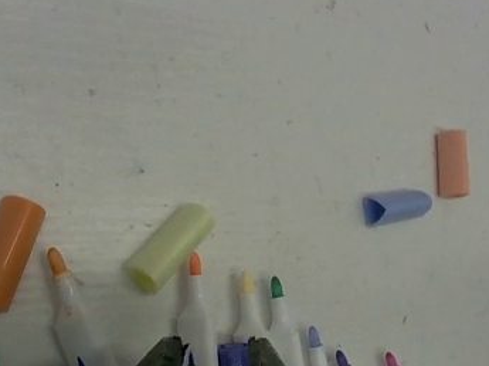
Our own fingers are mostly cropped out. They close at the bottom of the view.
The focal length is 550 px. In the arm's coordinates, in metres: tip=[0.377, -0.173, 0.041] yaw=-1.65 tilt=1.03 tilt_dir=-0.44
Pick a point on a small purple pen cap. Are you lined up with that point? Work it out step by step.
Small purple pen cap: pixel (396, 204)
Spot straight below the gripper: (169, 342)
Gap right in the picture ≈ 0.094 m
Gap up in the picture ≈ 0.054 m
Picture right, in the arm's axes = (cos(yaw), sin(yaw)) = (cos(-1.65), sin(-1.65)) = (-0.079, -0.997)
Picture up, in the arm's axes = (-sin(yaw), cos(yaw)) = (0.997, -0.079)
Move = gap right · picture right + gap up · picture up = 0.094 · (-0.079, -0.997) + 0.054 · (0.997, -0.079) = (0.046, -0.098) m
Target = tip + move = (0.377, -0.173) + (0.046, -0.098) = (0.423, -0.271) m
Distance to move = √(0.046² + (-0.098)²) = 0.108 m
Lined up (within 0.02 m)? 0.108 ≥ 0.02, so no
